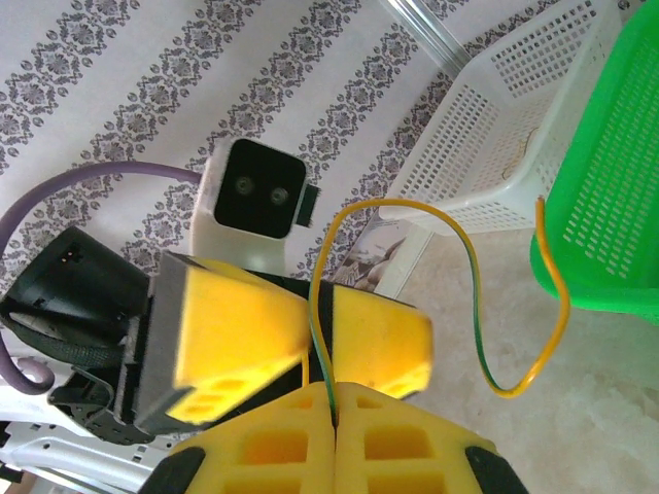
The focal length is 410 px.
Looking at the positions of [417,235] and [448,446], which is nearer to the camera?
[448,446]

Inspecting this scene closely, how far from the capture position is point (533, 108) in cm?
62.8

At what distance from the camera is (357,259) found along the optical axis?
0.729 metres

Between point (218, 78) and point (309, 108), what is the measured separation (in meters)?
0.165

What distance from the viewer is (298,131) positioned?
744 mm

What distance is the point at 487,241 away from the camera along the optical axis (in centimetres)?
53.5

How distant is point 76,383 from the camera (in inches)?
10.59

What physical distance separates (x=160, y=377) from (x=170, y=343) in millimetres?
11

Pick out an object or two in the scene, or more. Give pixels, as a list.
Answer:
- yellow-green cable (476,319)

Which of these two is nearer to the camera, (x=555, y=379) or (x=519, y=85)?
(x=555, y=379)

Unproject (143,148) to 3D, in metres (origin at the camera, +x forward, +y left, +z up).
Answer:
(0.667, 0.308, 0.170)

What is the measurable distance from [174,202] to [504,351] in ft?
1.835

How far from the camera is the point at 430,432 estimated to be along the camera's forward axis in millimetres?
68

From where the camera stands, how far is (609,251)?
33.2 cm

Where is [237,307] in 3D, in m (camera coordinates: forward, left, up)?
(0.109, 0.025, -0.015)

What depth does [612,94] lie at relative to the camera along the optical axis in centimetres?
36.6

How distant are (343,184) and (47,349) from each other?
2.055ft

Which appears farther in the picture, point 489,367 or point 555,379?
point 489,367
